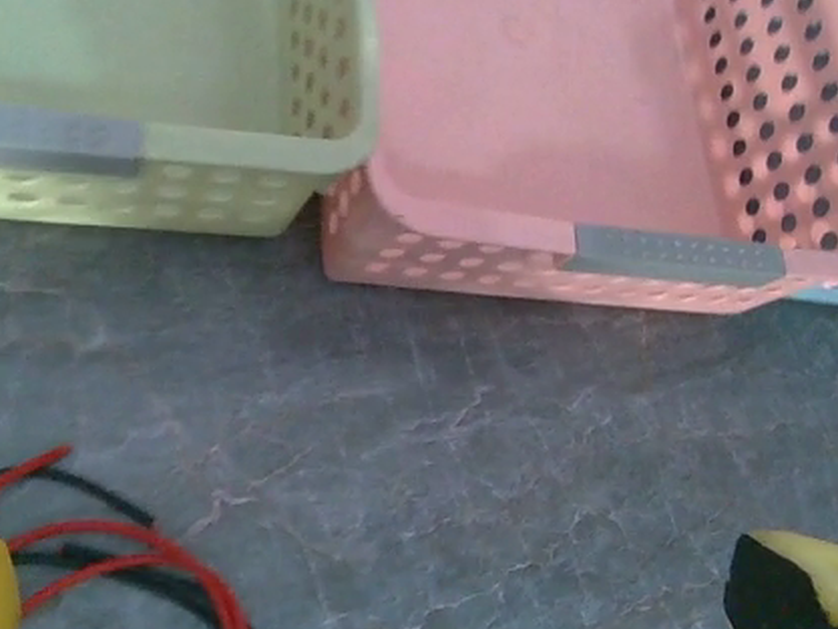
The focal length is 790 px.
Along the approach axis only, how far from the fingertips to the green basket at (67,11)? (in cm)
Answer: 24.1 centimeters
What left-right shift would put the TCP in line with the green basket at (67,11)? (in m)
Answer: Left by 0.113 meters
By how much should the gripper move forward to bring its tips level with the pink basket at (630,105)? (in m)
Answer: 0.306 meters
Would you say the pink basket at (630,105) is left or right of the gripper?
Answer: Right
